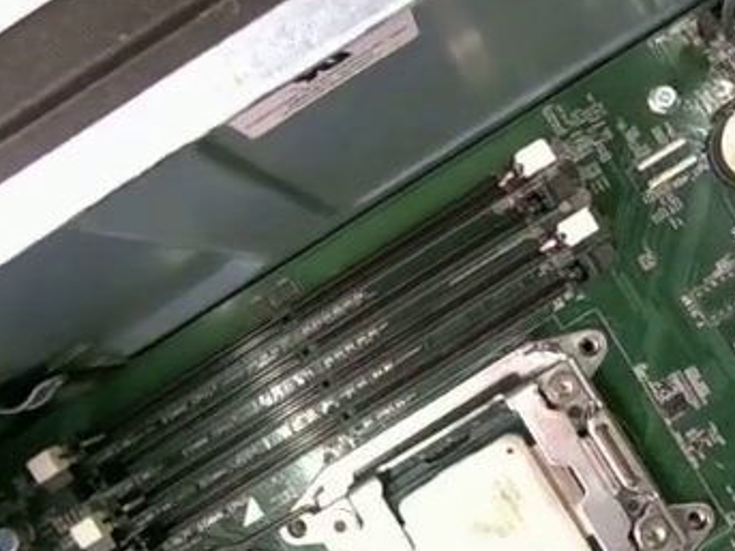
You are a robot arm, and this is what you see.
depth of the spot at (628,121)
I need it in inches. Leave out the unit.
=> 9
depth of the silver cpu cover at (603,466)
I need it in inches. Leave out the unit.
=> 9
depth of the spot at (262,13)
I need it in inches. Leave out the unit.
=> 3
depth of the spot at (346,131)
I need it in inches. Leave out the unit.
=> 6
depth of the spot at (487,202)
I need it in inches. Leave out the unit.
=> 9
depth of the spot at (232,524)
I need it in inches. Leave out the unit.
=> 9
